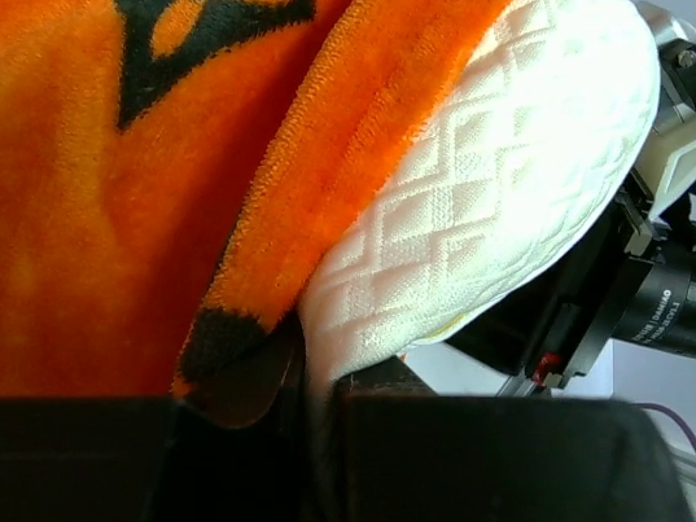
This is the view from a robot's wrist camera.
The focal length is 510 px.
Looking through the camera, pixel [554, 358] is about 22 centimetres away.
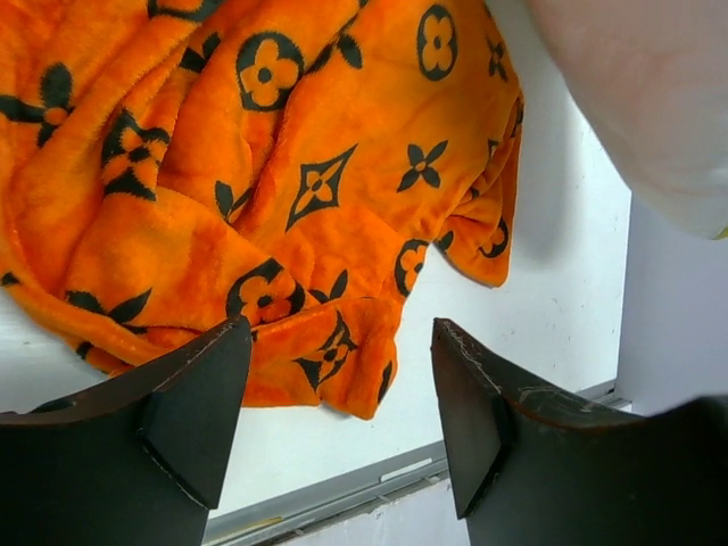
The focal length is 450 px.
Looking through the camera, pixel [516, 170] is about 50 centimetres away.
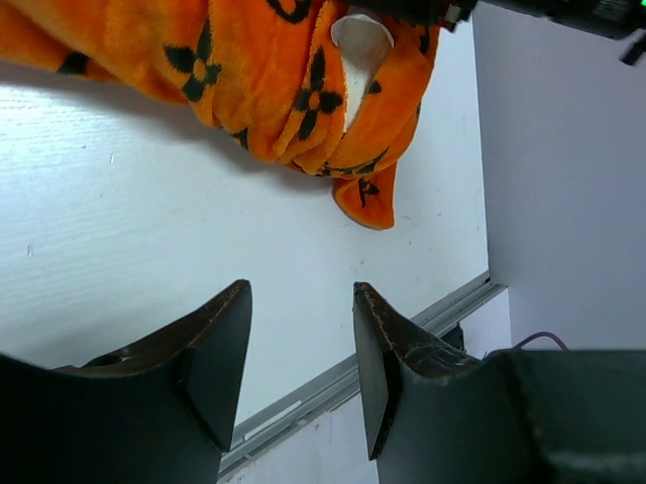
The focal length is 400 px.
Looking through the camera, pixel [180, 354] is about 8 centimetres away.
